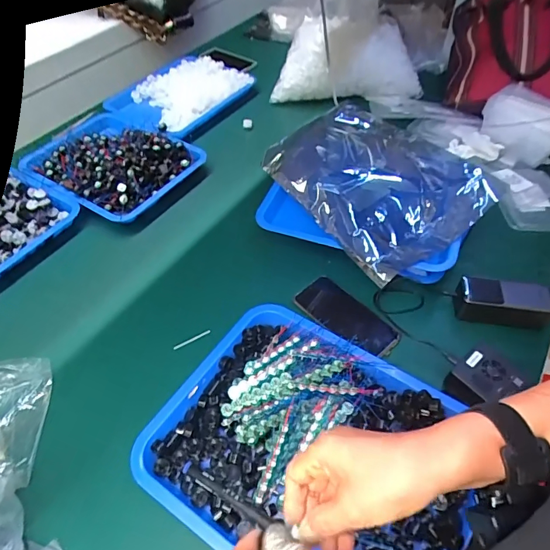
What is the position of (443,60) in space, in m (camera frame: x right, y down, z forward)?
(0.388, -0.493, 0.973)

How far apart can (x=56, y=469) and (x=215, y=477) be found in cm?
21.9

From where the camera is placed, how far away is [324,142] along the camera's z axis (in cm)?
77.2

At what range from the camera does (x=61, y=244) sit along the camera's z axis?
0.799 meters

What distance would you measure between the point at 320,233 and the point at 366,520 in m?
0.466

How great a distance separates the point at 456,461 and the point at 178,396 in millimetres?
374

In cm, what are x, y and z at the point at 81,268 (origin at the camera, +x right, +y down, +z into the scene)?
(-38.5, -1.2, 84.3)

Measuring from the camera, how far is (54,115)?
0.874 metres

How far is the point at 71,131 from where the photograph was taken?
2.933 ft

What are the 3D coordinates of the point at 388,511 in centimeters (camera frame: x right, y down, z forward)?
(7.7, 16.0, 28.6)

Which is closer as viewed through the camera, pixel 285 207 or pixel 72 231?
pixel 285 207

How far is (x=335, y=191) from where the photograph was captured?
2.385 ft

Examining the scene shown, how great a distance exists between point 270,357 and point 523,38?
1021 mm

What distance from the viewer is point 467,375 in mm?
556

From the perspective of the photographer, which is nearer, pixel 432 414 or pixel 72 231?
pixel 432 414

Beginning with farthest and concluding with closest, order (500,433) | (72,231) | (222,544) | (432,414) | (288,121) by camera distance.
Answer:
1. (288,121)
2. (72,231)
3. (432,414)
4. (222,544)
5. (500,433)

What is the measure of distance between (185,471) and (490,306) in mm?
483

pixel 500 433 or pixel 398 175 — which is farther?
pixel 398 175

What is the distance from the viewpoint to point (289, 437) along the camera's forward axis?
517 millimetres

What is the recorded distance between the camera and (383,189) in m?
0.709

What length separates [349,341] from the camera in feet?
1.952

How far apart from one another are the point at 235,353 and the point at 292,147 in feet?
1.295

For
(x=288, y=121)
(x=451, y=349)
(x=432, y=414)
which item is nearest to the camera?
(x=432, y=414)
